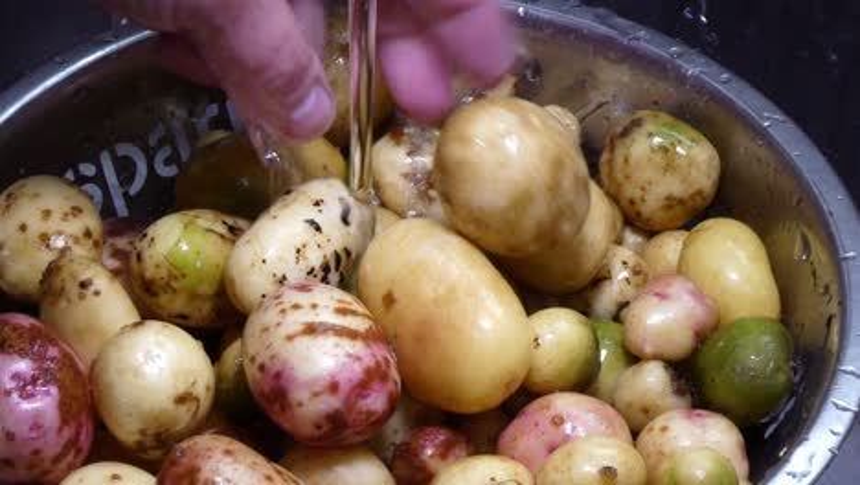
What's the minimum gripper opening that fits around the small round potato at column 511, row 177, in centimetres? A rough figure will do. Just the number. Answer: 4
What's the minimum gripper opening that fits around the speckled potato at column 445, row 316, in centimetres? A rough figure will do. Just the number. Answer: 4
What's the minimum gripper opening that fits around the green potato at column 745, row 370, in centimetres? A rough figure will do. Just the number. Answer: 3
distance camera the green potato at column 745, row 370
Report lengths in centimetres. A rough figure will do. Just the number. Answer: 54
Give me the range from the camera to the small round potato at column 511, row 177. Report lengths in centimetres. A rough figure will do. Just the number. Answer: 53
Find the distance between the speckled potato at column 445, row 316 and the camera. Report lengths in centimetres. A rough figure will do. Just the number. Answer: 53
